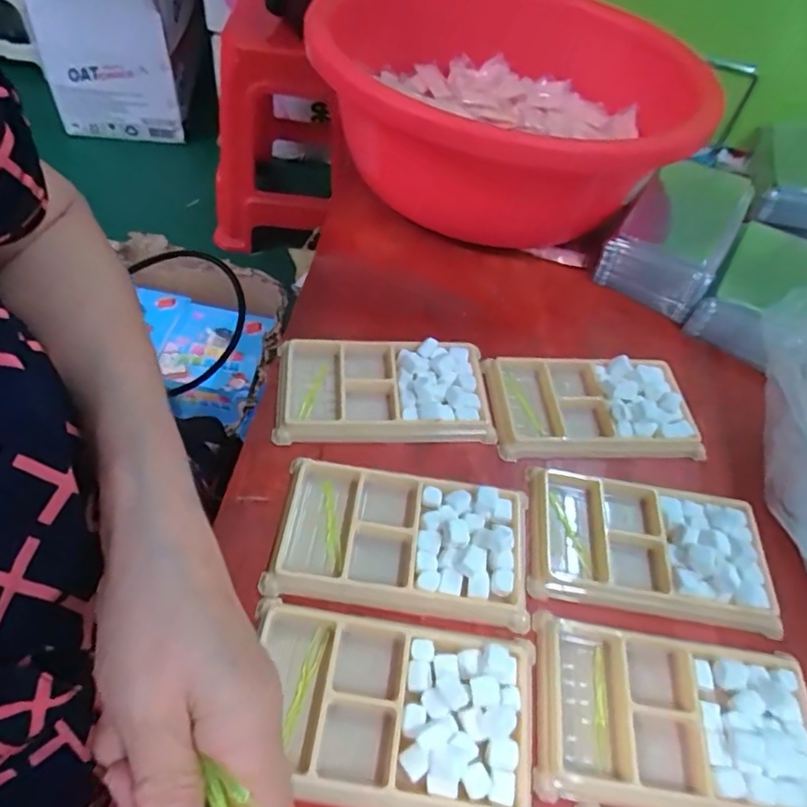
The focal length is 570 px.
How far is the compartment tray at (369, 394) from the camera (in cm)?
36.9
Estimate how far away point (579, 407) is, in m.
0.36
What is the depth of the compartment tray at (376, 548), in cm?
30.7
